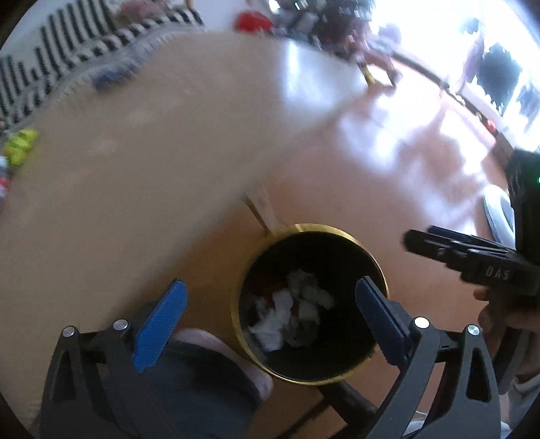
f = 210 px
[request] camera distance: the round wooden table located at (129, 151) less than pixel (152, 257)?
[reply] no
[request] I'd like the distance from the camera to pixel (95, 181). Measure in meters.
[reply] 0.134
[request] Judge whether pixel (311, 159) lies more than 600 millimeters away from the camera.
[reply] yes
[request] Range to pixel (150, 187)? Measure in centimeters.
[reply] 13.3
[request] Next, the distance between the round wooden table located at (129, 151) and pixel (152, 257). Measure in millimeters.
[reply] 105
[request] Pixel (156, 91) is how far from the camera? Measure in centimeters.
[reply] 20.1
